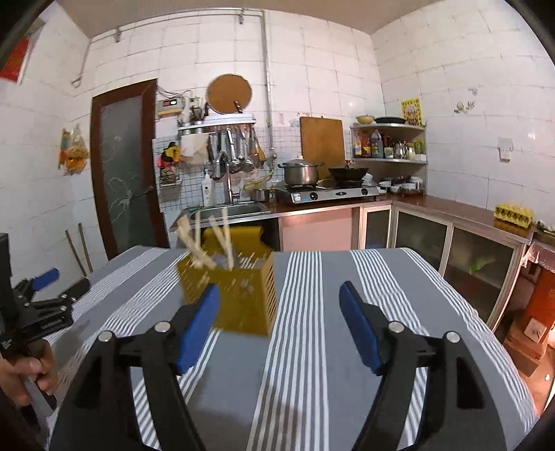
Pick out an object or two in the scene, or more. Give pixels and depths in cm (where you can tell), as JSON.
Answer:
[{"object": "pot", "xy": [301, 172], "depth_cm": 137.1}, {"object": "table", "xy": [381, 278], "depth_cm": 45.1}, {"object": "sink", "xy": [225, 210]}, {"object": "dark door", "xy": [124, 167], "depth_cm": 133.8}]

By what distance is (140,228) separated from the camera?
4.944ft

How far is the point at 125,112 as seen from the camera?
1208 mm

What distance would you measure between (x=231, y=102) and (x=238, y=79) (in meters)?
0.218

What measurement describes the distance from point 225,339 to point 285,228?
97.4cm

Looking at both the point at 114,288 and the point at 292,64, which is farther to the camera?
the point at 292,64

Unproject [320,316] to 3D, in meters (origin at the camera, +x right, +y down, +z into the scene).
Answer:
(0.077, 0.158, 0.358)

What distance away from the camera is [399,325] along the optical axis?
7.1 cm

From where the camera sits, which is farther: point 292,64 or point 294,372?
point 292,64

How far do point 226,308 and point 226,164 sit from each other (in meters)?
1.312

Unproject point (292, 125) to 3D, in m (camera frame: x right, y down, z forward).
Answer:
(0.119, -0.865, 1.647)

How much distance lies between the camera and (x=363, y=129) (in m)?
1.757

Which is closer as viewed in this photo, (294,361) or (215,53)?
(294,361)

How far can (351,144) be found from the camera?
1.849 m

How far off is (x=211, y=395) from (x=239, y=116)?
167.1 cm

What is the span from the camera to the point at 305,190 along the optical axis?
1.354 metres

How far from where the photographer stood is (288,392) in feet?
0.697

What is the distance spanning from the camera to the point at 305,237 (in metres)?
1.338
